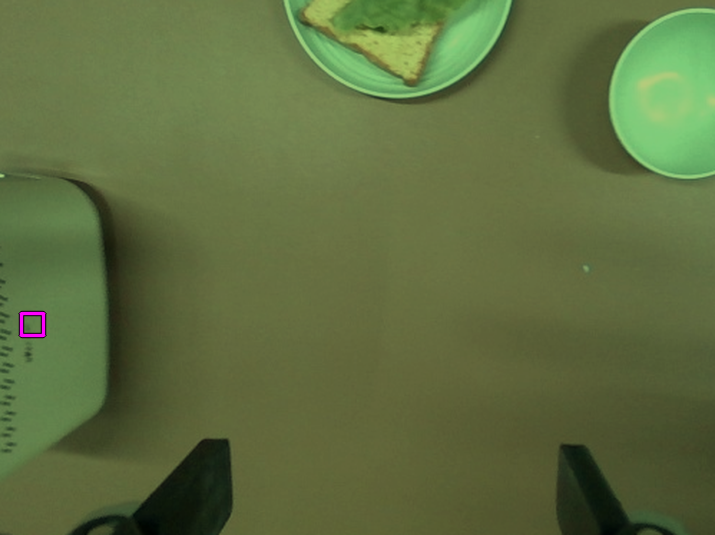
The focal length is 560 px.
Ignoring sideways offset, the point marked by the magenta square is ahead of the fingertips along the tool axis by 27.6 centimetres.
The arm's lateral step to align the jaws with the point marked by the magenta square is 30.9 centimetres left.
